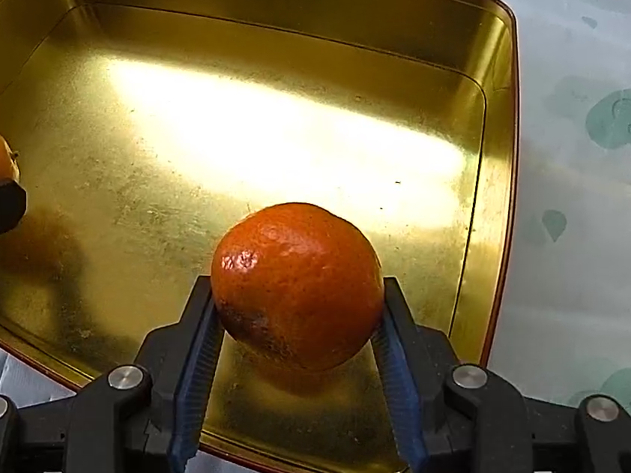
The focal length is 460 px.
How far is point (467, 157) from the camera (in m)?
0.181
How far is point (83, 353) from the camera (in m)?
0.142
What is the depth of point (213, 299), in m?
0.107
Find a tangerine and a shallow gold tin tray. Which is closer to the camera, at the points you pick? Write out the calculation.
Tangerine: at (296, 273), depth ≈ 9.4 cm
Shallow gold tin tray: at (171, 88), depth ≈ 20.5 cm
Depths: 9.4 < 20.5
Closer: tangerine
